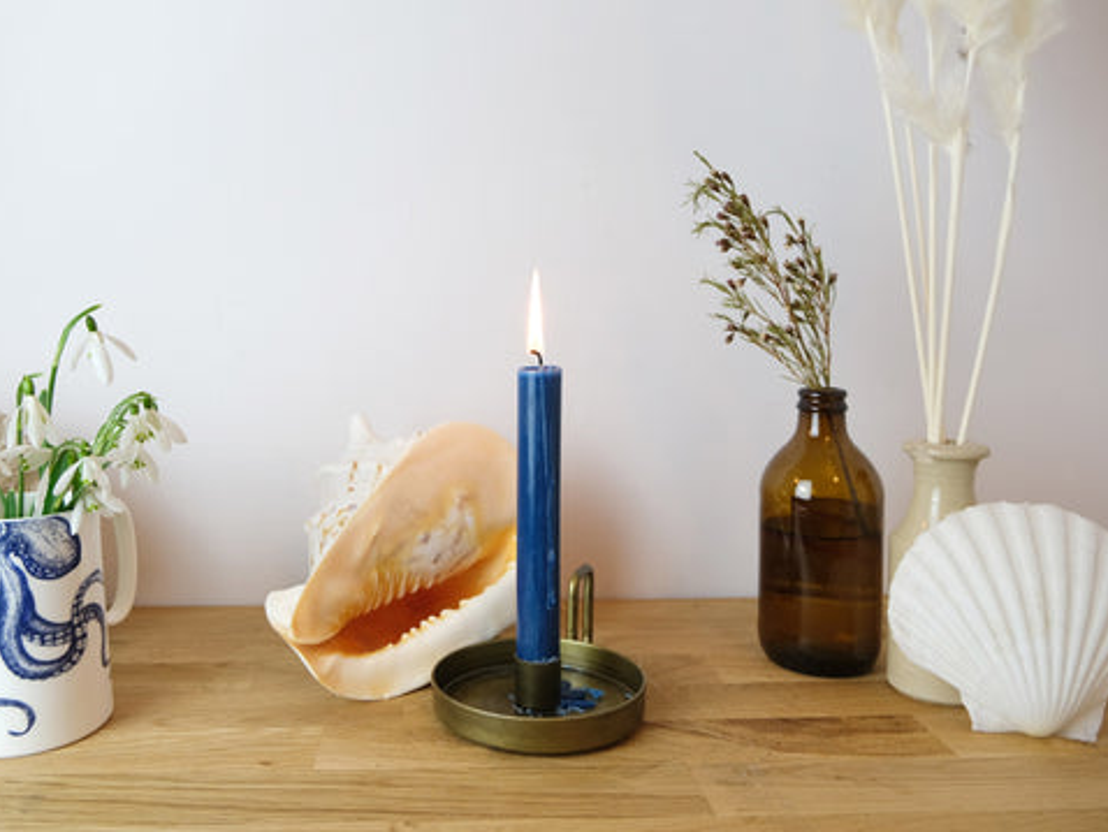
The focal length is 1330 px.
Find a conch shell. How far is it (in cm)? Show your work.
Location: (404, 559)
Opposite edges: (325, 687), (485, 429)
Apparent size = √((485 - 325)² + (687 - 429)²) = 304 px
Physical size ≈ 17.1 cm
Depth = focal length × physical size / apparent size = 1330 × 17.1 / 304 = 74.8 cm
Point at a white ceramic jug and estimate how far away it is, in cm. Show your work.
Location: (31, 631)
Opposite edges: (5, 756), (54, 515)
Apparent size = √((54 - 5)² + (756 - 515)²) = 246 px
Physical size ≈ 11.9 cm
Depth = focal length × physical size / apparent size = 1330 × 11.9 / 246 = 64.3 cm
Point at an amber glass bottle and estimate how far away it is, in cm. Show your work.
Location: (821, 545)
Opposite edges: (819, 390), (821, 675)
Apparent size = √((821 - 819)² + (675 - 390)²) = 285 px
Physical size ≈ 15.8 cm
Depth = focal length × physical size / apparent size = 1330 × 15.8 / 285 = 73.7 cm
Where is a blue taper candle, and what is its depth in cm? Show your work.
Location: (536, 522)
Opposite edges: (536, 276), (536, 708)
Apparent size = 708 - 276 = 432 px
Physical size ≈ 21.1 cm
Depth = focal length × physical size / apparent size = 1330 × 21.1 / 432 = 65.0 cm
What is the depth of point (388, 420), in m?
0.872
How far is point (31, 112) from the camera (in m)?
0.851
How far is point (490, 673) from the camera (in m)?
0.728
